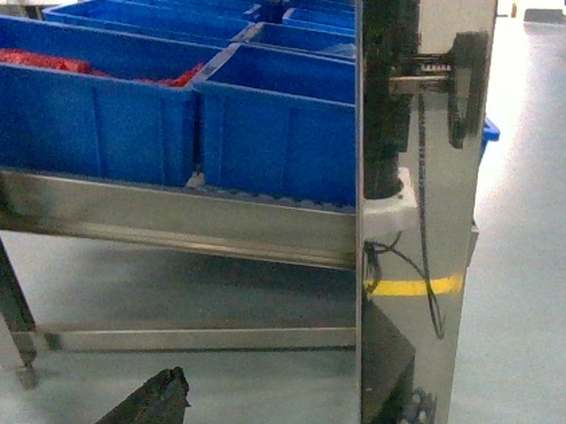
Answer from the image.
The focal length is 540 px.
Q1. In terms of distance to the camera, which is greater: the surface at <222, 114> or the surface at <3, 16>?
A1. The surface at <3, 16>

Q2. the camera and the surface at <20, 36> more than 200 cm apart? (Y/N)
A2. N

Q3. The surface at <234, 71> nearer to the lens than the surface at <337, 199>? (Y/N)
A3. N

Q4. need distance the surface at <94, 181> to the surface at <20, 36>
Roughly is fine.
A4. Roughly 48 cm

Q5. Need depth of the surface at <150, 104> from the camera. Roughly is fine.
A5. Roughly 85 cm

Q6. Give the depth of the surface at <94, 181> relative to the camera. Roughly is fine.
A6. Roughly 87 cm

